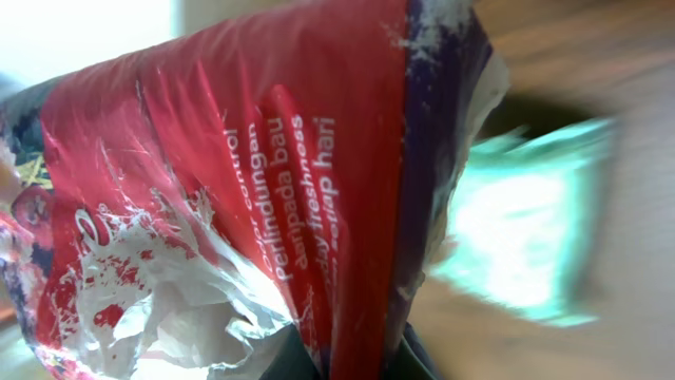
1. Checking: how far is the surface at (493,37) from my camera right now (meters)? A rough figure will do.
Close to 0.17 m.
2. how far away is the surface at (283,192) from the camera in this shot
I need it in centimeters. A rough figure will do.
Roughly 8 cm.
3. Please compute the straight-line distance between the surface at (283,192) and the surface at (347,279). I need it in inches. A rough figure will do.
~1 in
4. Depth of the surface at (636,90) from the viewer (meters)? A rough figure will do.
Its depth is about 0.13 m.
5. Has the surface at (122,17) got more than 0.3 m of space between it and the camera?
Yes.
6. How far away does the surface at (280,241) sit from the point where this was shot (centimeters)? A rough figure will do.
That's 7 cm.
